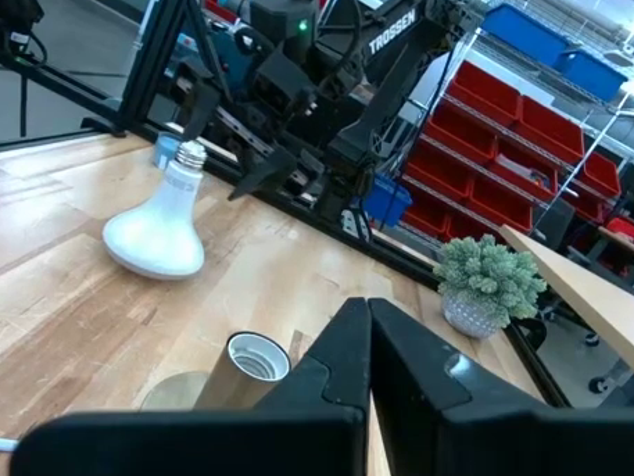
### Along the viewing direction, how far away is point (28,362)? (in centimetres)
About 27.2 cm.

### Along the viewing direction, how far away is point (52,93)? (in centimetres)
About 78.7 cm.

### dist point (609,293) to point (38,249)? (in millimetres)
About 1220 mm.

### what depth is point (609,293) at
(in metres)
About 1.103 m.

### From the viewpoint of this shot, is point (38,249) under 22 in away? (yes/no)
Yes.

